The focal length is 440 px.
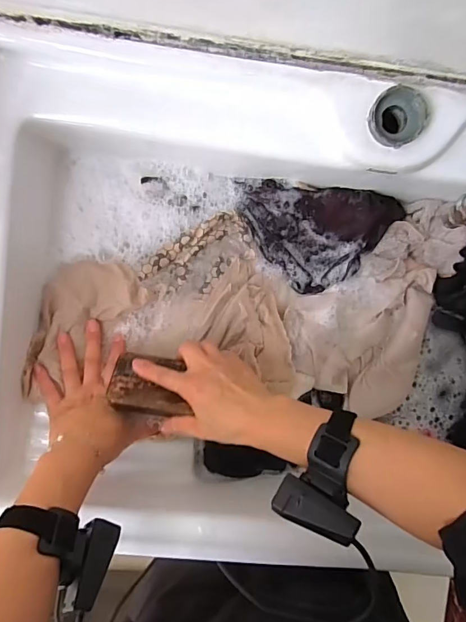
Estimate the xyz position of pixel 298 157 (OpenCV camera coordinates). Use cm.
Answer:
(6.9, -16.2, 46.3)

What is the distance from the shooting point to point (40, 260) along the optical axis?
500mm

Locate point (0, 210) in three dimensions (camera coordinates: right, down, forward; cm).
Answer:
(-22.6, -9.8, 43.4)

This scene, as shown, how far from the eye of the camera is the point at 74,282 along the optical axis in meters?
0.505

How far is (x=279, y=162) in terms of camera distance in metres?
0.480

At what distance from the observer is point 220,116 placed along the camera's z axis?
460 millimetres

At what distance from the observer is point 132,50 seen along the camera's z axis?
0.406m

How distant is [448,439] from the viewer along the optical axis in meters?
0.550

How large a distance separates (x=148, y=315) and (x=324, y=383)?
0.223 meters

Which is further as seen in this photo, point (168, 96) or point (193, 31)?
point (168, 96)

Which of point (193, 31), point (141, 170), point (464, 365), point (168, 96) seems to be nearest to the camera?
point (193, 31)

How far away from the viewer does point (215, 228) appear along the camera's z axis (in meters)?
0.528

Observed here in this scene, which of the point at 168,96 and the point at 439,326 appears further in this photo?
the point at 439,326

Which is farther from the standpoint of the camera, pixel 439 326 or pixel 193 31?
pixel 439 326

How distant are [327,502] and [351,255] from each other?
270 millimetres

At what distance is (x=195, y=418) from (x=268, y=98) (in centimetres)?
32.1

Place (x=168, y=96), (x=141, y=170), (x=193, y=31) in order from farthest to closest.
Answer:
(x=141, y=170), (x=168, y=96), (x=193, y=31)

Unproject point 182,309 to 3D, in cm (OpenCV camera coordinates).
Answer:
(-6.0, -0.2, 53.0)

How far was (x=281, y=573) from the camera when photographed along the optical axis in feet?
1.657

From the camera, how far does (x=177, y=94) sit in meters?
0.448

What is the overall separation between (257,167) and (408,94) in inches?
6.57

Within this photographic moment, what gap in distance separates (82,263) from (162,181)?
0.130 meters

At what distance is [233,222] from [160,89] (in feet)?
0.524
